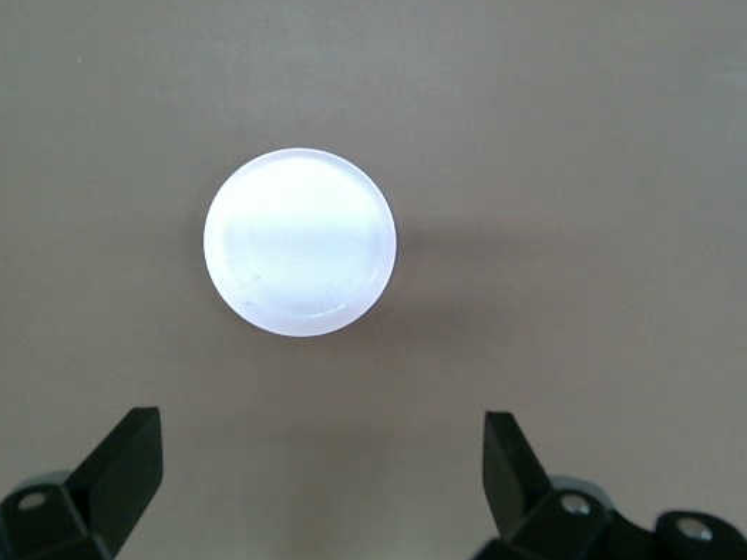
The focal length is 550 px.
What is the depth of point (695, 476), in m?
0.59
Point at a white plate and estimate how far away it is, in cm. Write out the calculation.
Location: (300, 243)
Edge pixels: (232, 175), (366, 308)
Apparent size = √((366 - 232)² + (308 - 175)²) = 189 px
True size ≈ 18.4 cm
Depth = focal length × true size / apparent size = 550 × 18.4 / 189 = 53.5 cm
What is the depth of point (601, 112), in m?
0.54
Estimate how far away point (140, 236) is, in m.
0.54
